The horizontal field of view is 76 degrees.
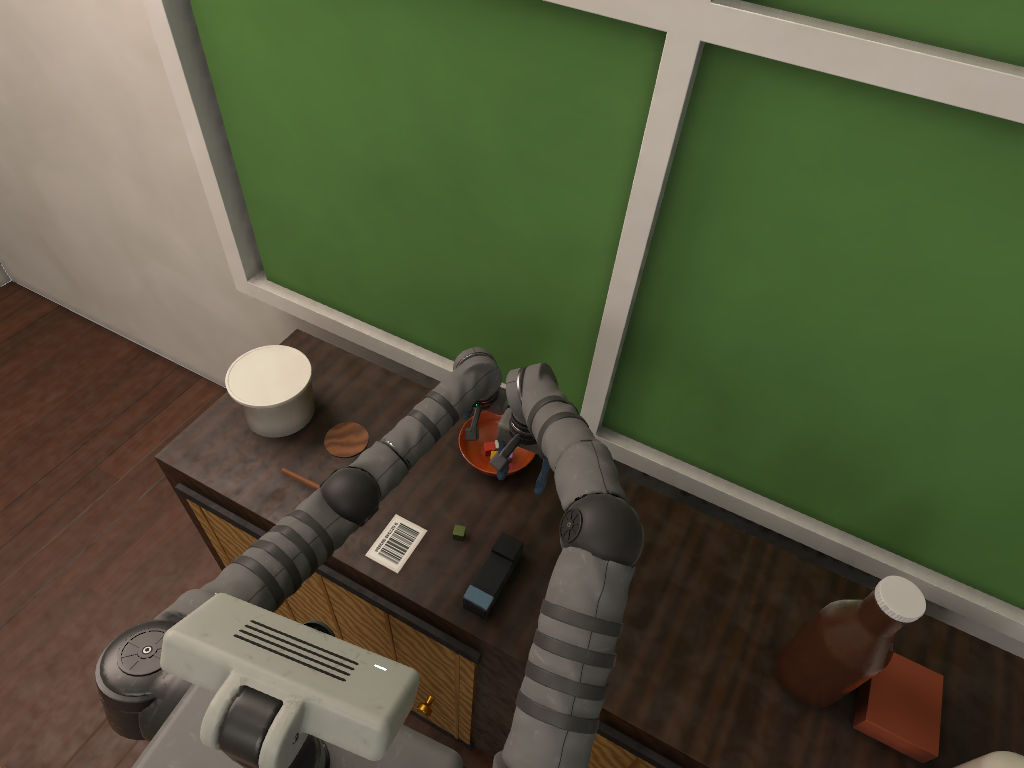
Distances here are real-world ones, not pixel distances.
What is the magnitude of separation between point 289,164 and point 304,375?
50.5 centimetres

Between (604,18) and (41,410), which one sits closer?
(604,18)

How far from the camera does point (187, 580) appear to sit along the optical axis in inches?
84.33

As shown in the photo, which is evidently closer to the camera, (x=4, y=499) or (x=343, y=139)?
(x=343, y=139)

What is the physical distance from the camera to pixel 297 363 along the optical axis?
1492 millimetres

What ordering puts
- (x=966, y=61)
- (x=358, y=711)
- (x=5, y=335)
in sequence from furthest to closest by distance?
(x=5, y=335) > (x=966, y=61) > (x=358, y=711)

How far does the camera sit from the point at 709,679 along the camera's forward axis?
121.2 cm

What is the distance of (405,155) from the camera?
1357mm

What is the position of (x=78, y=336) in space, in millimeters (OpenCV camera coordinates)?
(-1865, -204, 2821)

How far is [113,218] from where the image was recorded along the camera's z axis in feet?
7.248

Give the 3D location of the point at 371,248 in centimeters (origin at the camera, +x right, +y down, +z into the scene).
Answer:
(-34.3, -33.1, 160.0)

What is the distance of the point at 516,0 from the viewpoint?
40.99 inches

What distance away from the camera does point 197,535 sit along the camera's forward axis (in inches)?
88.53

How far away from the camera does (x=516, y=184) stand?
1274mm

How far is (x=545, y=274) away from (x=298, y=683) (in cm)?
100.0

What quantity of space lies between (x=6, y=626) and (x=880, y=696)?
236.8 cm

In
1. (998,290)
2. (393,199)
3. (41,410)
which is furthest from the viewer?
(41,410)

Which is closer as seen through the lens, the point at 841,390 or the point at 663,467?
the point at 841,390

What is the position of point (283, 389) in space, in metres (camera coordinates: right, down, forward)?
(-0.501, 0.012, 1.438)

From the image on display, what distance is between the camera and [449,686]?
1.490m

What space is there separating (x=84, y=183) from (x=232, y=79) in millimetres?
1051

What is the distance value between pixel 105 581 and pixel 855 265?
2.306m

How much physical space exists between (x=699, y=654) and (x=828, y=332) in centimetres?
64.3
